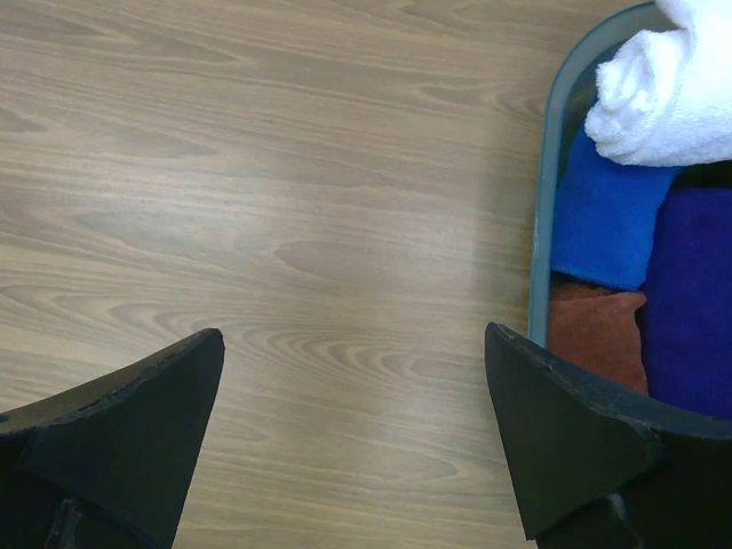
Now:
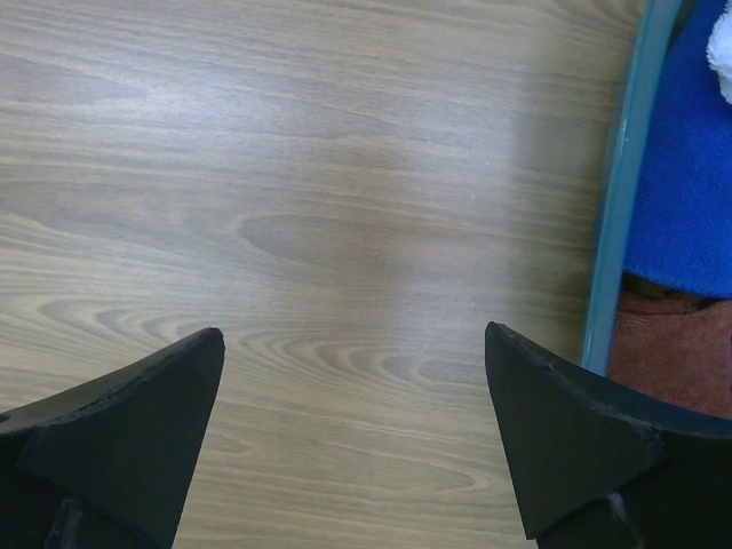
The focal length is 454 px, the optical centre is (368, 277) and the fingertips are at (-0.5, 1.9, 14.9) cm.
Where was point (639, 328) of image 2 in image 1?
[568, 309]
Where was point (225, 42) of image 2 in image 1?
[278, 121]
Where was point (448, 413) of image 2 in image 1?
[435, 406]
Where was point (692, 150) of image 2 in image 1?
[589, 188]
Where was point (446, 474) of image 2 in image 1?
[433, 463]
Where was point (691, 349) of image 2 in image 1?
[604, 322]
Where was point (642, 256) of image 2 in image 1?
[564, 258]
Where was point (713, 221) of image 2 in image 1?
[606, 232]
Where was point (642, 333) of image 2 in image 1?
[570, 312]
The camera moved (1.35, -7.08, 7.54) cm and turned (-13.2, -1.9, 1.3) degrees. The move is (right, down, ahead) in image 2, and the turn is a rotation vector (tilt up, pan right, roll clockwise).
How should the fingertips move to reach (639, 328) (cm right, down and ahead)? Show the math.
Same point in image 1: (568, 309)
Lens distortion: small
Corrected for the turn = (568, 309) rotated by (13.2, 1.9, -1.3) degrees = (588, 199)
Parallax in y = 199 - 328 = -129 px
Pixels from centre = 199 - 277 = -78 px
Depth = (focal length * move down - pixels from centre * move ahead) / parallax = (454 * (-7.08) - (-78) * 7.54) / (-129) = (-3214.32 - (-588.12)) / (-129) = -2626.2 / (-129) = 20.4 cm
Right of the camera ≈ 12.4 cm
Down from the camera ≈ 2.3 cm
Offset = (right, down, depth) - fingertips = (12.4, 2.3, 20.4) - (-0.5, 1.9, 14.9) = (12.9, 0.4, 5.5) cm
If I closed now, would that point be between the fingertips? no
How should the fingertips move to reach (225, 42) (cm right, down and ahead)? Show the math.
Same point in image 1: (278, 121)
Lens distortion: small
Corrected for the turn = (278, 121) rotated by (13.2, 1.9, -1.3) degrees = (279, -5)
Parallax in x = 279 - 225 = 54 px
Pixels from centre = 279 - 368 = -89 px
Depth = (focal length * move right - pixels from centre * move ahead) / parallax = (454 * 1.35 - (-89) * 7.54) / 54 = (612.9 - (-671.06)) / 54 = 1283.96 / 54 = 23.8 cm
Right of the camera = (x - centre x) * depth / focal length = (225 - 368) * 23.8 / 454 = -7.5 cm
Down from the camera = (y - centre y) * depth / focal length = (42 - 277) * 23.8 / 454 = -12.3 cm
Offset = (right, down, depth) - fingertips = (-7.5, -12.3, 23.8) - (-0.5, 1.9, 14.9) = (-7.0, -14.2, 8.9) cm
If I closed now, would that point be between the fingertips? no
